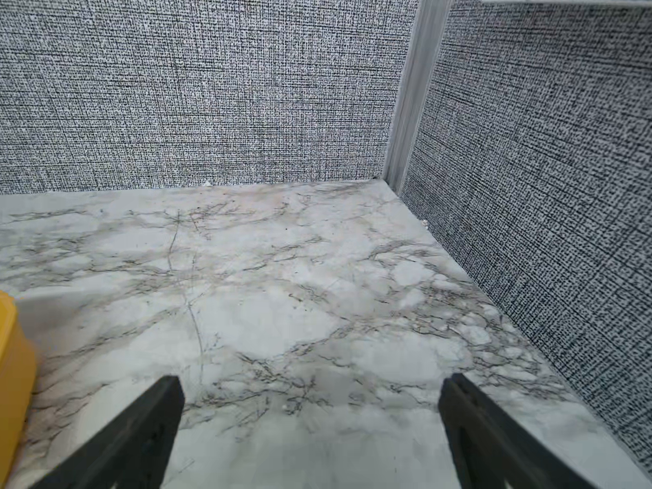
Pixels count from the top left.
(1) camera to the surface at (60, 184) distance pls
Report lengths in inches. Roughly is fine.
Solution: Around 18 in
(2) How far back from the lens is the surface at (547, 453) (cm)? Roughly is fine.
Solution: Around 7 cm
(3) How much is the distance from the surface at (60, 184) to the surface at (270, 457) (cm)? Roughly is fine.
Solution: Around 54 cm
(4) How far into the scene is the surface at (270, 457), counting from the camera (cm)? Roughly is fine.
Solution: Around 21 cm
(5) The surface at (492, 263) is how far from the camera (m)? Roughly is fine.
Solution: Around 0.38 m
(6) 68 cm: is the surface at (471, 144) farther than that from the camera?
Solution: No
